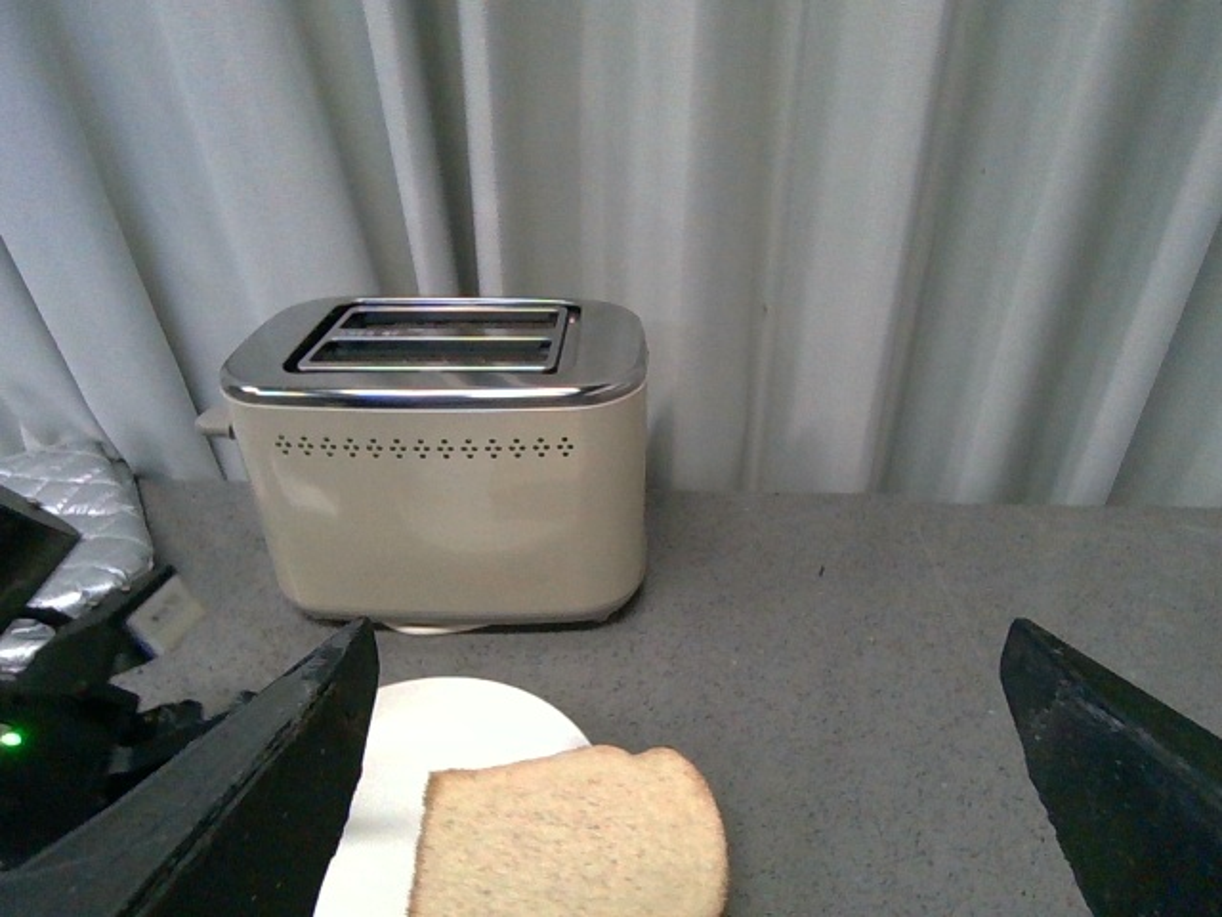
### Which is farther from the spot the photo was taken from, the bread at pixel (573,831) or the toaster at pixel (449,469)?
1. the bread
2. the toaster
2

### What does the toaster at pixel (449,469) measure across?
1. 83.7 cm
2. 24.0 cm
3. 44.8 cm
2

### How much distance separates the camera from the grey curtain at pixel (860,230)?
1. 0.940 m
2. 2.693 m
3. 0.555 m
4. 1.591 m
3

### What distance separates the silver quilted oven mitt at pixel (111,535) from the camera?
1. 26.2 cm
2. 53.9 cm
2

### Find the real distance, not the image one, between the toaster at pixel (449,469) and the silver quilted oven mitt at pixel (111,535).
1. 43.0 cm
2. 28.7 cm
2

